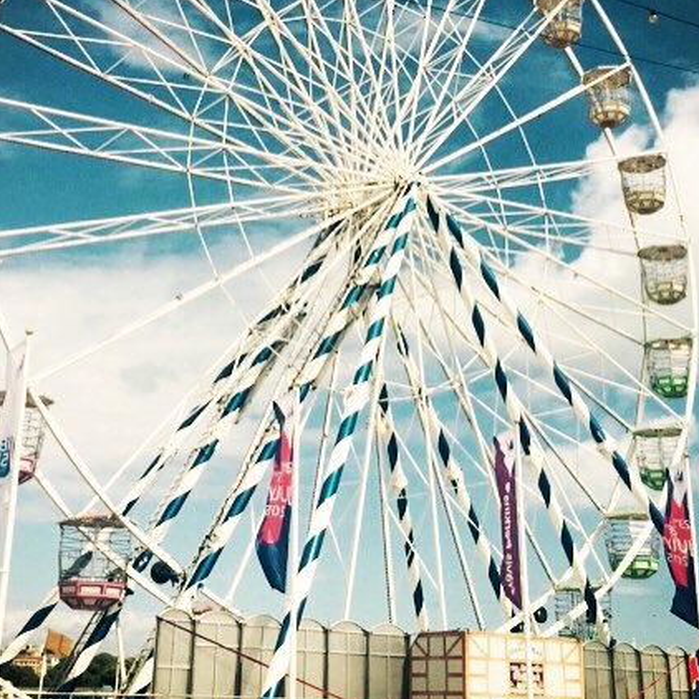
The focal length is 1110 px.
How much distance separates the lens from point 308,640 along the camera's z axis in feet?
66.4

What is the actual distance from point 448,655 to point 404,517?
6267 millimetres

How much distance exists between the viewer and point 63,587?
20.8 meters

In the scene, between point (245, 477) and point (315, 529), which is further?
point (245, 477)

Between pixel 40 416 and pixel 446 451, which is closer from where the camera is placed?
pixel 40 416

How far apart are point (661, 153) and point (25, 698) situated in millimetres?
20085

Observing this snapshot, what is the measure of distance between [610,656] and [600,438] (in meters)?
4.62

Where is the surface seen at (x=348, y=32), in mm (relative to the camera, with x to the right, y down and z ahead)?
(-17, -7176, 24853)

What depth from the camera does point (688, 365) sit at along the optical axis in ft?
92.4

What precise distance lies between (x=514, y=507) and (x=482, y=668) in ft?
11.5

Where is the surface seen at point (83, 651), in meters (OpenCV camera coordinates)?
(-5.26, 5.97, 22.37)

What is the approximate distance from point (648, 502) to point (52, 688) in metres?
12.1

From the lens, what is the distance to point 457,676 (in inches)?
785

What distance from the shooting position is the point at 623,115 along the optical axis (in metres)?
28.9

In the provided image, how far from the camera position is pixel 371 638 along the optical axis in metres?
20.8

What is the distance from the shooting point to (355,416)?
20.5 meters

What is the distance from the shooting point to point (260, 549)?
16307mm

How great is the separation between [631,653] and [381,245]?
33.4 feet

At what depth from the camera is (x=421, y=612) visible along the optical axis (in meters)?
26.5

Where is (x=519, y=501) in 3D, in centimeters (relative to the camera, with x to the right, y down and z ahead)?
(274, 244, 1817)

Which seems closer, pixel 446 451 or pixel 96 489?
pixel 96 489
